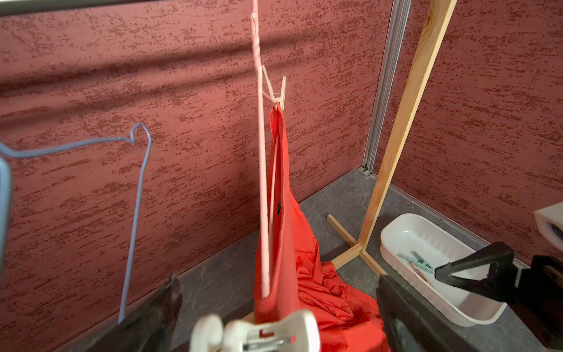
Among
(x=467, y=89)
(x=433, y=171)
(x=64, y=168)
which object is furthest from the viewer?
(x=433, y=171)

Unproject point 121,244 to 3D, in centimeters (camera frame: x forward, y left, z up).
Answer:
(44.7, 35.8, -14.8)

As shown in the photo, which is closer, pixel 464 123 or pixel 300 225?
pixel 300 225

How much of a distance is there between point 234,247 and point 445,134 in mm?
726

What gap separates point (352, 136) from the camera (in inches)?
29.35

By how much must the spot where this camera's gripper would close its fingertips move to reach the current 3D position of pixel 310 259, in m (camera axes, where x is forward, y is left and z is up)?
(0.400, -0.078, -0.148)

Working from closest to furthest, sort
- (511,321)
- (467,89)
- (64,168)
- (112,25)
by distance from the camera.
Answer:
(112,25), (64,168), (511,321), (467,89)

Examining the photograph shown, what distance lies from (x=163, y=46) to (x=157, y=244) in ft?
1.376

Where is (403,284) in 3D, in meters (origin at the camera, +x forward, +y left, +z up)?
(0.498, -0.314, -0.261)

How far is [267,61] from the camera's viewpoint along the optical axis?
0.428 m

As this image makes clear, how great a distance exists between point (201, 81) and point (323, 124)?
37.7 centimetres

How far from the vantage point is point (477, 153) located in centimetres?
55.0

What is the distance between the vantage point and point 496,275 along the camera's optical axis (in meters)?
0.222

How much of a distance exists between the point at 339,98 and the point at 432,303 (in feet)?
1.794

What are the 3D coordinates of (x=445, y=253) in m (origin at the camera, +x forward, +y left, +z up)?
(0.532, -0.450, -0.200)

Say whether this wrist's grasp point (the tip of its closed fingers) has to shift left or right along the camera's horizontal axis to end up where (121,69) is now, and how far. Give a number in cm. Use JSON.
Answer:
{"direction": "left", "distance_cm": 24.7}

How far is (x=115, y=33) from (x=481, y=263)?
0.552m

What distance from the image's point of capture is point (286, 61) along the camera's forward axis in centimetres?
45.2

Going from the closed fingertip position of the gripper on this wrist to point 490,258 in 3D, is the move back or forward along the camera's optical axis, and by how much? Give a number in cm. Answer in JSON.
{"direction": "forward", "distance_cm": 12.6}

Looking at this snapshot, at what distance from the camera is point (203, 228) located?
55.4cm

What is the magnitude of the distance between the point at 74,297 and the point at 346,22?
2.915ft

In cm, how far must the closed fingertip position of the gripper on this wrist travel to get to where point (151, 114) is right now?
38.2

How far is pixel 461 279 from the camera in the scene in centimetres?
23.6

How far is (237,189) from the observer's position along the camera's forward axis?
0.554m

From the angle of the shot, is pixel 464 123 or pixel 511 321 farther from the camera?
pixel 464 123

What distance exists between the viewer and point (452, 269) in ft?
0.760
